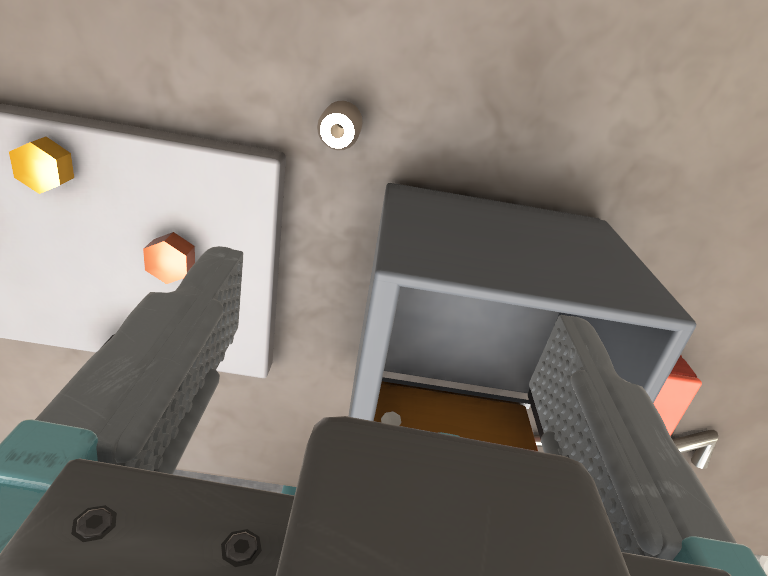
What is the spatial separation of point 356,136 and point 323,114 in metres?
0.027

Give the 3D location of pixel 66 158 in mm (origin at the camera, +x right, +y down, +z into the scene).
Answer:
(-232, -94, 373)

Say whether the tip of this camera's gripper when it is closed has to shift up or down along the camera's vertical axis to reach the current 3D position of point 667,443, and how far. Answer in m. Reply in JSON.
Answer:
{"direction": "down", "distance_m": 0.024}

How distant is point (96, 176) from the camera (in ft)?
1.271

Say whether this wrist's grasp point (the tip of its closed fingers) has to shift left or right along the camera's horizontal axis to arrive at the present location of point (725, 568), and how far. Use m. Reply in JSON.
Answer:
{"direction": "right", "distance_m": 0.053}

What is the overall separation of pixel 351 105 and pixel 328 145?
0.037 m

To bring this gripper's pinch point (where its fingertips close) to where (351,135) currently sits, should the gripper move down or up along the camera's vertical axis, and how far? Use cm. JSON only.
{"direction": "up", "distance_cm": 11.6}

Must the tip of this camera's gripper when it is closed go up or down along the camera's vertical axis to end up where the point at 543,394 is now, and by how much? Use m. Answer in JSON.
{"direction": "down", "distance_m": 0.021}

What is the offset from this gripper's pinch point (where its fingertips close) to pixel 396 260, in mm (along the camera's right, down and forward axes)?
(3, -25, 121)

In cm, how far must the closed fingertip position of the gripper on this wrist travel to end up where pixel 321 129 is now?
23.5

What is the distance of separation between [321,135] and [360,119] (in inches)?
1.33

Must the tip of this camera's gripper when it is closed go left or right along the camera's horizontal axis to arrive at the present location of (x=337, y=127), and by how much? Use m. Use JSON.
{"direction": "left", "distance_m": 0.038}

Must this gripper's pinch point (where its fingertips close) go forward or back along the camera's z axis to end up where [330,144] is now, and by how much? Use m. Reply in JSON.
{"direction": "forward", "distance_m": 0.202}

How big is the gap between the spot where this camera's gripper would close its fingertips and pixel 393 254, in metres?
0.130

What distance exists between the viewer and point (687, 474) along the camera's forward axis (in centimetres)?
10.3

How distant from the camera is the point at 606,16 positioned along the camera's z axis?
34.3cm

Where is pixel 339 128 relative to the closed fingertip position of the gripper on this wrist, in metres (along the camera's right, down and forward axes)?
(-0.037, -0.129, 0.224)

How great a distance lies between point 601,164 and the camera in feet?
1.284

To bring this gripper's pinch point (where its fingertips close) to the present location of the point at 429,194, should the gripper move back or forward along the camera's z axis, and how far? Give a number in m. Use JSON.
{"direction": "forward", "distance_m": 0.226}

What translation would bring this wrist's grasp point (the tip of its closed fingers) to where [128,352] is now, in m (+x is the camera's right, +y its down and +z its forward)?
(-0.054, 0.003, -0.056)
